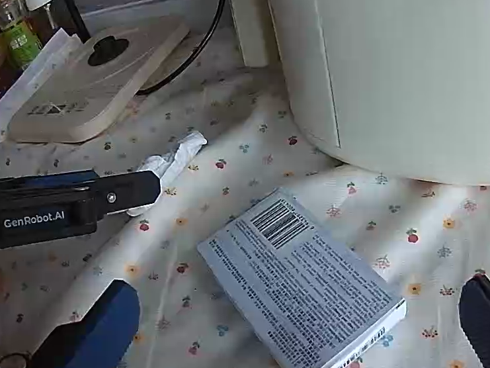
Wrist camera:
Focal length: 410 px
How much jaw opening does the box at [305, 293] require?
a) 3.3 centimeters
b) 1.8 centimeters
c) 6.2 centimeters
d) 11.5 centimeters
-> c) 6.2 centimeters
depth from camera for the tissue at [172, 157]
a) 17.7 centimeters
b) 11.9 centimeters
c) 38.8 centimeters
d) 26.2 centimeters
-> d) 26.2 centimeters
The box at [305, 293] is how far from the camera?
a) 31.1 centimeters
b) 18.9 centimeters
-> b) 18.9 centimeters
